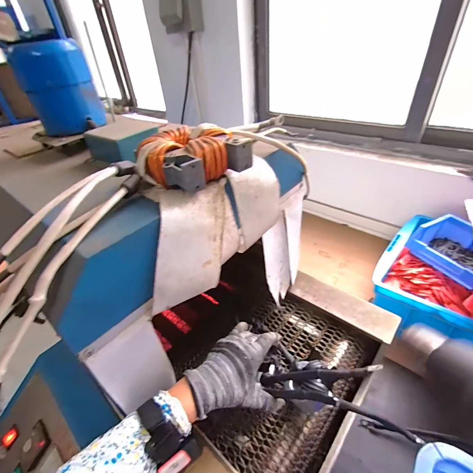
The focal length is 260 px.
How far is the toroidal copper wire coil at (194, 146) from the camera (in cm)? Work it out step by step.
Edge pixels: (136, 160), (226, 150)
Real size ≈ 11.6 cm
Size in pixels = sqrt((226 - 136)^2 + (160 - 150)^2) = 91 px
Distance from the camera = focal length * real size / size in pixels = 260 * 11.6 / 91 = 33.1 cm
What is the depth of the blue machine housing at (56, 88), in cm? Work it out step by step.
Edge pixels: (39, 41), (76, 134)
Real size ≈ 18.2 cm
Size in pixels = sqrt((76 - 39)^2 + (134 - 41)^2) = 100 px
Distance from the camera = focal length * real size / size in pixels = 260 * 18.2 / 100 = 47.3 cm
